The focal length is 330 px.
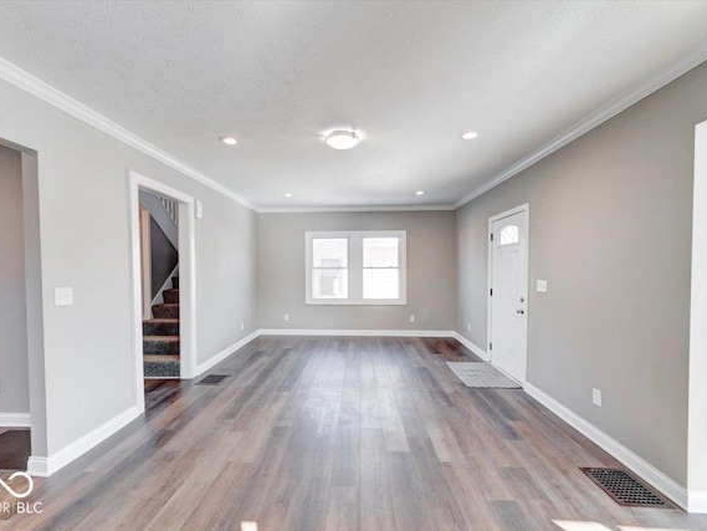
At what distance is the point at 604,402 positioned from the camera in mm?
2601

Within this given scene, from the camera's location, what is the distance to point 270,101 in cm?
232

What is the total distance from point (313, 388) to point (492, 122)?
3.17 metres

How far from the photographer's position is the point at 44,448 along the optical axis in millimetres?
2152

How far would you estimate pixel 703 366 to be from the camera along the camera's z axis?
1.92 meters

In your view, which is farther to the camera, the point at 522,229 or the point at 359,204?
the point at 359,204

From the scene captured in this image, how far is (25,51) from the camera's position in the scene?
5.73 ft

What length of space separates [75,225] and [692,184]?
394cm

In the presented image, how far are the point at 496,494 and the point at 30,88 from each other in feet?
12.5

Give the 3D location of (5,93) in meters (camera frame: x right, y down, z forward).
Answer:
(-2.06, -1.02, 1.90)

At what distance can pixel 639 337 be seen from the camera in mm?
2292

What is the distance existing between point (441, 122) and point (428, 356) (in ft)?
11.7

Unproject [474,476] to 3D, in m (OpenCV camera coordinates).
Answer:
(0.78, 1.38, 2.20)

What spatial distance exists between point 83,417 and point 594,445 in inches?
153

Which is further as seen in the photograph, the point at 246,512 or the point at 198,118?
the point at 198,118

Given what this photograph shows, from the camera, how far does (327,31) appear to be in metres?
1.64

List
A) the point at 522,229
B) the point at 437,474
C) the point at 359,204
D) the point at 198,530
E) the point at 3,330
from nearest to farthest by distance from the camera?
the point at 198,530 → the point at 437,474 → the point at 3,330 → the point at 522,229 → the point at 359,204

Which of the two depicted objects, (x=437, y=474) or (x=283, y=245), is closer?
(x=437, y=474)

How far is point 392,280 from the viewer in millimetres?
6670

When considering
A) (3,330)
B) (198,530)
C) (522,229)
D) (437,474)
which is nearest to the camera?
(198,530)

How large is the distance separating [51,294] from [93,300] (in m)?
0.36

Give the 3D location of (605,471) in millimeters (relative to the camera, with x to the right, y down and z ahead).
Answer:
(1682, 1380, 2285)

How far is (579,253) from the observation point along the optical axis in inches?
114
